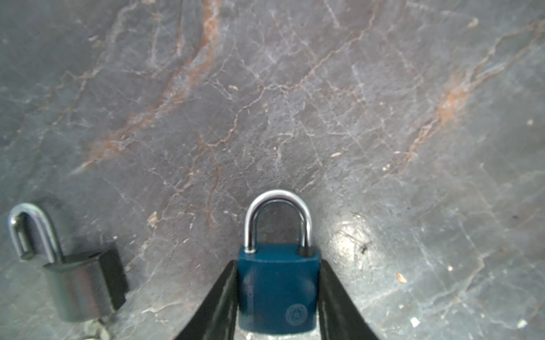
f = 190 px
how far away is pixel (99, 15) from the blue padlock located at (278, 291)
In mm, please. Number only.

141

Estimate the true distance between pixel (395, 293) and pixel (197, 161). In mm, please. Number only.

119

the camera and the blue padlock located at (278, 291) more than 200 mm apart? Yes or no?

No.

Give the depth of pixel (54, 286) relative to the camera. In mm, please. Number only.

94

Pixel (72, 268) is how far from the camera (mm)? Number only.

91

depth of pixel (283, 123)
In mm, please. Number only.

90

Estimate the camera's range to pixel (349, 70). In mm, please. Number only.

85

